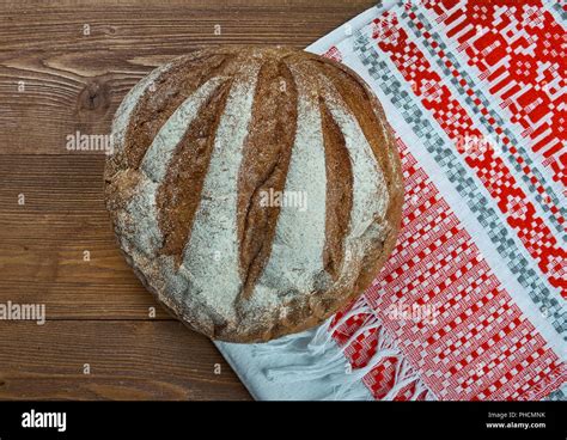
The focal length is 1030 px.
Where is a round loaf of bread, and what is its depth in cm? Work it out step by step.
Location: (254, 188)
Edge pixels: (141, 80), (361, 291)
Size in the image = √((361 - 141)² + (291 - 80)²) = 305 px
True size ≈ 23.0 cm
Distance = focal length · true size / size in the image = 1030 · 23.0 / 305 = 77.7 cm
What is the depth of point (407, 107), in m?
0.898
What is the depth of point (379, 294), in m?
0.898
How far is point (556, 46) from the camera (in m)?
0.889
